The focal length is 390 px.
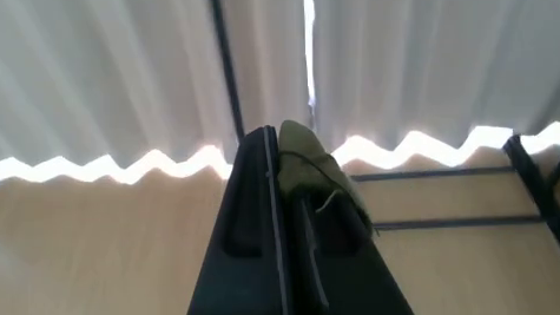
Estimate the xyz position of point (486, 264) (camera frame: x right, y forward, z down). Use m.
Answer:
(0.471, 0.937, 0.246)

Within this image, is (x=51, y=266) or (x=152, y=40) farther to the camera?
(x=51, y=266)

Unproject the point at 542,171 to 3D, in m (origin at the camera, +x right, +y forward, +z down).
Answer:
(0.696, 1.096, 0.037)

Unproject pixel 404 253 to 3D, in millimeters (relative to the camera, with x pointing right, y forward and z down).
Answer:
(299, 973, 230)

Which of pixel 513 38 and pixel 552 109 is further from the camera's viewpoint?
pixel 552 109

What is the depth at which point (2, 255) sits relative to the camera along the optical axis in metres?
1.066

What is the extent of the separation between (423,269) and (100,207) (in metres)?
0.913

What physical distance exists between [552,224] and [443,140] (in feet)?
1.060

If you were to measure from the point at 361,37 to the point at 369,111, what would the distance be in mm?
231

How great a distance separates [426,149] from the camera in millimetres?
1174

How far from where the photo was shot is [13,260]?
105.1 centimetres

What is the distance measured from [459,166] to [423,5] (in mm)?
492

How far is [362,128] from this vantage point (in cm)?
113.9

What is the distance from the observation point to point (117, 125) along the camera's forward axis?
1.124m

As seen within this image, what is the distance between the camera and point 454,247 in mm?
974

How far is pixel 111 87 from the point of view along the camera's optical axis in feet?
3.391

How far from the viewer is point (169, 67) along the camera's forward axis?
95.9cm

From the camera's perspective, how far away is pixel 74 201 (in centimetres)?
117.3

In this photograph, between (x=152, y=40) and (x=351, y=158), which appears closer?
(x=152, y=40)

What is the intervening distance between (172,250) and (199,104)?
0.408m

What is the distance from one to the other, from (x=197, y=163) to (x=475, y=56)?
0.804 meters
